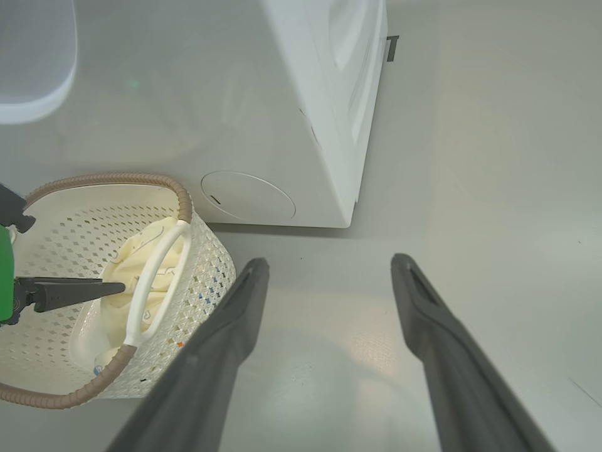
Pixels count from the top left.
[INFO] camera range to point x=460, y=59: 47.5 cm
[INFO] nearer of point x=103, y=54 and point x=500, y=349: point x=103, y=54
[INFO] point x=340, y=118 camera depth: 28.8 cm
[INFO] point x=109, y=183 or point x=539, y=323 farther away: point x=109, y=183
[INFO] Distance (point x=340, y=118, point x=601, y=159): 32.0 cm
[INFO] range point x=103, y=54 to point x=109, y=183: 17.8 cm
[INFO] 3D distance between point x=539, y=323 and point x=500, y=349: 4.6 cm
